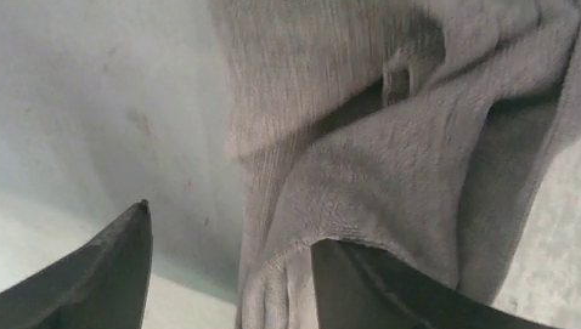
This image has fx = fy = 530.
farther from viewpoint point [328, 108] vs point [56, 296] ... point [328, 108]
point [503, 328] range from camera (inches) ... 2.8
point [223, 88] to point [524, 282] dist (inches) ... 4.5
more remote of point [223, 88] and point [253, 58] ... point [223, 88]
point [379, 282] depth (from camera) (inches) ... 3.6
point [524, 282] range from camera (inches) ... 6.8
